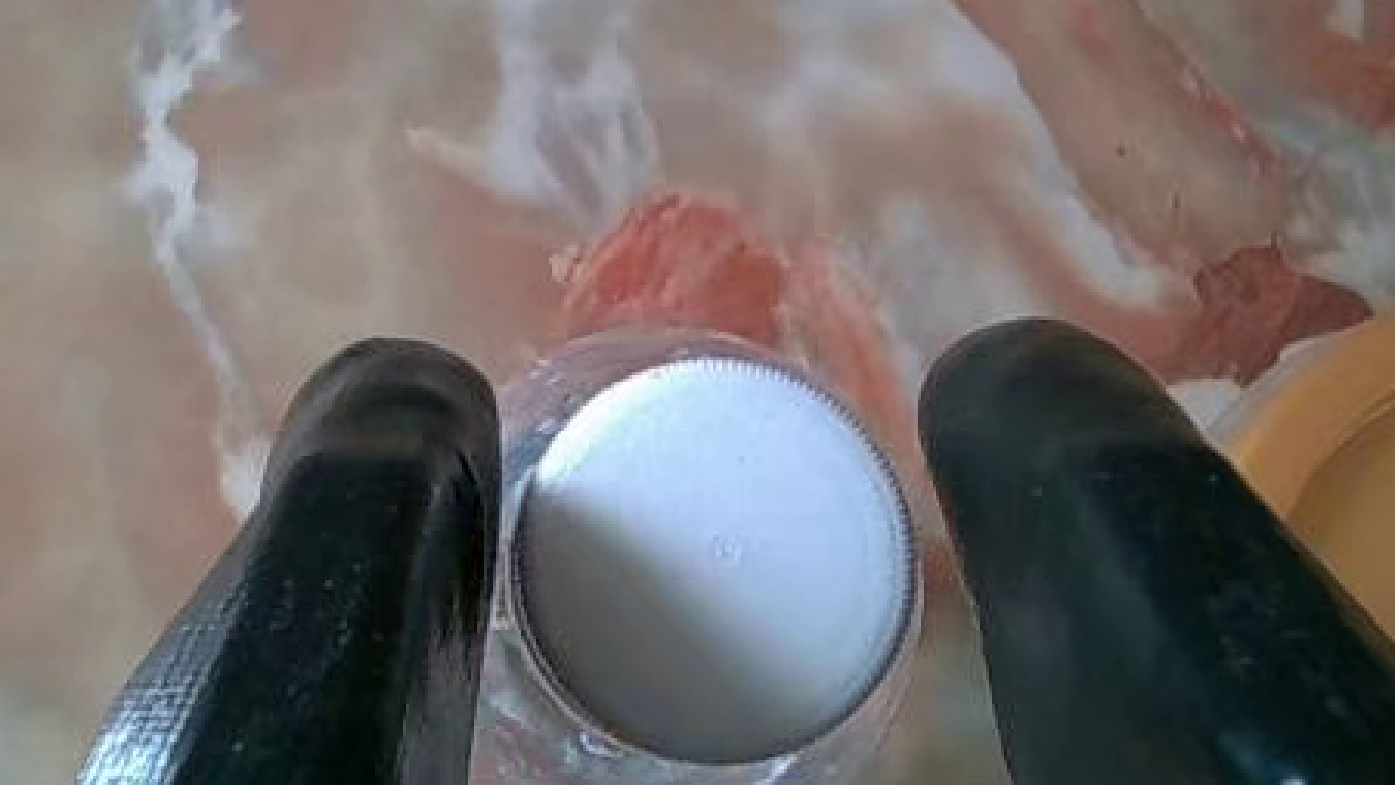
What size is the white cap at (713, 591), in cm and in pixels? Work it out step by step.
True size ≈ 3.0 cm
Edges: (713, 358), (713, 761)
Size in pixels = 761 - 358 = 403 px
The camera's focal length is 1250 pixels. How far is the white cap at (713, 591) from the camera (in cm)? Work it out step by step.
Distance = focal length · true size / size in pixels = 1250 · 3.0 / 403 = 9.3 cm
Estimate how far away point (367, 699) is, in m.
0.061
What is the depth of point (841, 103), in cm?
25.1
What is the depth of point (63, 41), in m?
0.241
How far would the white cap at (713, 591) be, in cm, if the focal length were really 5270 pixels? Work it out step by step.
Distance = focal length · true size / size in pixels = 5270 · 3.0 / 403 = 39.2 cm
